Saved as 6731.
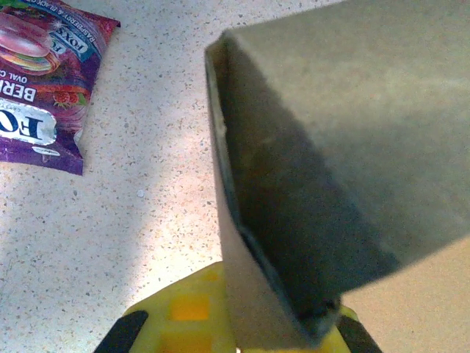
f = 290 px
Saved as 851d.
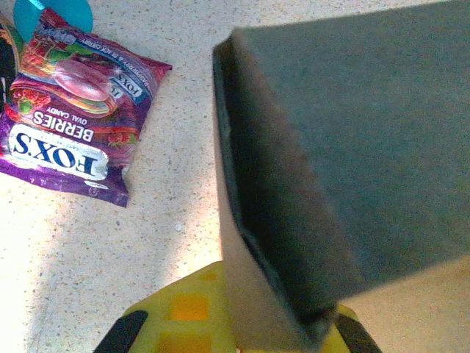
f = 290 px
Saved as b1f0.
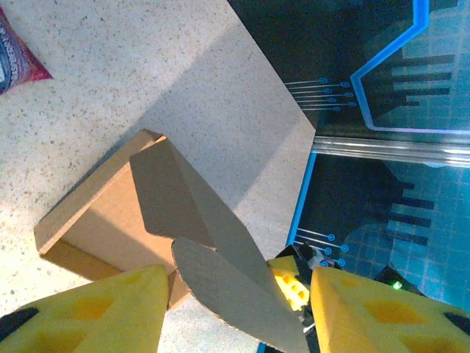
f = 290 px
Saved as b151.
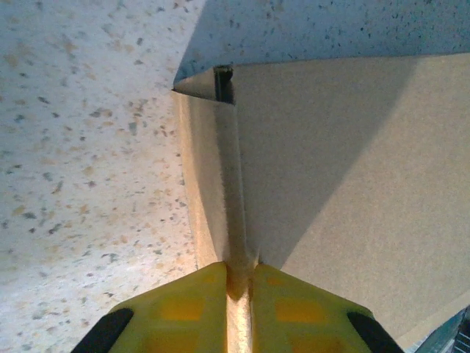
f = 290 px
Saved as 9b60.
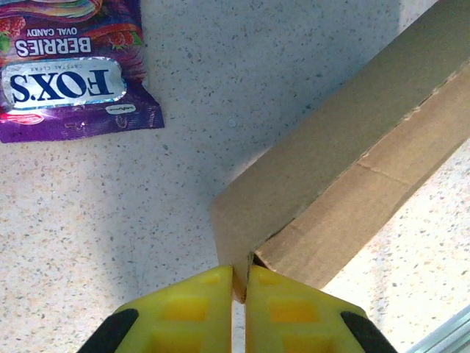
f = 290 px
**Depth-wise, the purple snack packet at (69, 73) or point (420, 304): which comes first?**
purple snack packet at (69, 73)

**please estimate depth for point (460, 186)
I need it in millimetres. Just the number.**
280

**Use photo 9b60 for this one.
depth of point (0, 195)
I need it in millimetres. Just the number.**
247

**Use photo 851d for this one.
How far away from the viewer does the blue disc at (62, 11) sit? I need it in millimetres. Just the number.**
286

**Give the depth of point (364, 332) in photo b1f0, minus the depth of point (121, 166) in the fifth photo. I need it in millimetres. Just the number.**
-198

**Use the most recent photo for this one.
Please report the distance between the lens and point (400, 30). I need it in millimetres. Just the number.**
271

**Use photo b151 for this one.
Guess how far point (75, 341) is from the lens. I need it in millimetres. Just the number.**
103

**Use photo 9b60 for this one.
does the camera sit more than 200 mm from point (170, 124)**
Yes.

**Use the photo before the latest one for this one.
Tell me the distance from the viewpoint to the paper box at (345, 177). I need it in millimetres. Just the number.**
101

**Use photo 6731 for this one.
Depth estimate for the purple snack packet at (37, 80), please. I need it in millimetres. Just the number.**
243

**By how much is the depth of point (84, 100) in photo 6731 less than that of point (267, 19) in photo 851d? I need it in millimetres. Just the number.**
46

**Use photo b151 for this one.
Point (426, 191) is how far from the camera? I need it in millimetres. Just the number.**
133

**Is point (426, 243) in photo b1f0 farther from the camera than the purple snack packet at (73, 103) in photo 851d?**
Yes.

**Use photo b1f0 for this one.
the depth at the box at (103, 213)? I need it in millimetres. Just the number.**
308

